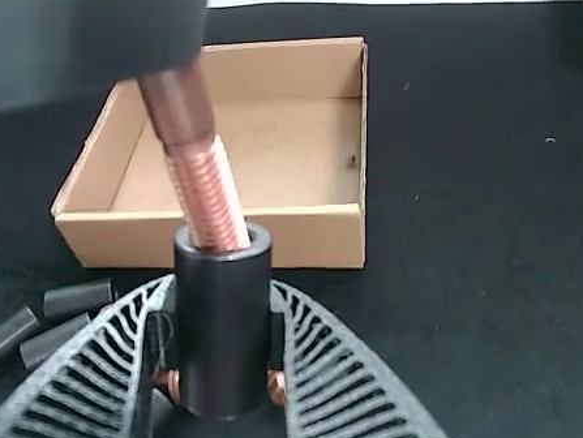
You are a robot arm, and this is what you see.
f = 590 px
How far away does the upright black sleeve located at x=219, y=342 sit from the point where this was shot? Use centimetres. Roughly 11.6 cm from the viewpoint.
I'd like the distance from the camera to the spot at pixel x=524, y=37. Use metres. It's about 0.458 m away.
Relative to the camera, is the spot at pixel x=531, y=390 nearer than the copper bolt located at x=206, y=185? No.
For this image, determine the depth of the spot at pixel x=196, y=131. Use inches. The depth is 4.0 in.
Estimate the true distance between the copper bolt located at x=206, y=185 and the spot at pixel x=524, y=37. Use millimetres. Estimated: 424 mm.
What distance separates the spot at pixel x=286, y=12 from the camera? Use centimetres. It's about 52.3 cm away.
